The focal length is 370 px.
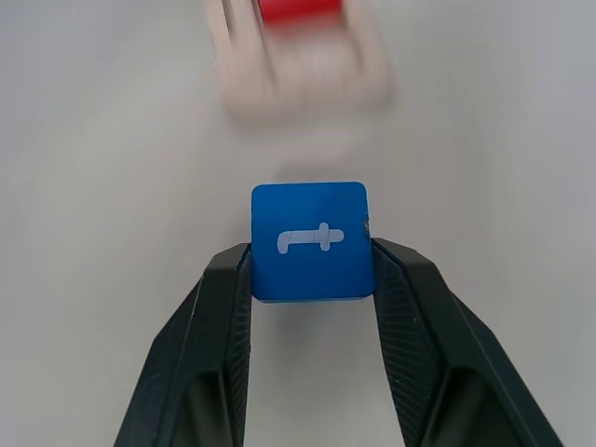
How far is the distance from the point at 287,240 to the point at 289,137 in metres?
0.062

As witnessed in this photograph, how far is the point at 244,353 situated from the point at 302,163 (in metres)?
0.084

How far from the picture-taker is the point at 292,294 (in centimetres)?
9.1

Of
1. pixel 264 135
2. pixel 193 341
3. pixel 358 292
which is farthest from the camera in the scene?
pixel 264 135

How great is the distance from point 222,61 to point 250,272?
101mm

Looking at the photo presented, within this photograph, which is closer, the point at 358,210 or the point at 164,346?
the point at 164,346

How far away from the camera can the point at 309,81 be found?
0.487ft

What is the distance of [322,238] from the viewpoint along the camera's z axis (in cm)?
9.4

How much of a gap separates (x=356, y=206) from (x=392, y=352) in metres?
0.038

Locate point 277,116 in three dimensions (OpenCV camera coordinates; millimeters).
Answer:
(-6, -42, 146)

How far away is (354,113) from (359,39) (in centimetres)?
3.3

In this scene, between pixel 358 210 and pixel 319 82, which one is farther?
pixel 319 82

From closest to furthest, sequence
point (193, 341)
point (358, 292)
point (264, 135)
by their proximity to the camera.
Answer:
1. point (193, 341)
2. point (358, 292)
3. point (264, 135)

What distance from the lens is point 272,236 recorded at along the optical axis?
9.6 centimetres

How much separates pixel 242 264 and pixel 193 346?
0.075 feet

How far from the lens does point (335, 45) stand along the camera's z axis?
150 mm

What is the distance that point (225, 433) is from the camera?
66 mm

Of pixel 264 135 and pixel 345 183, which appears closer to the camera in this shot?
pixel 345 183

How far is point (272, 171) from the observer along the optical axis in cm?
14.2

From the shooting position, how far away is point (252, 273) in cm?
9.3

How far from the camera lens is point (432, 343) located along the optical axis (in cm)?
6.1

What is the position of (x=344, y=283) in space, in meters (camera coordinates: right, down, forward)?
(0.013, 0.015, 0.091)

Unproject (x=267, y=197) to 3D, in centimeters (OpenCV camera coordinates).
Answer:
(-0.7, -0.7, 10.1)
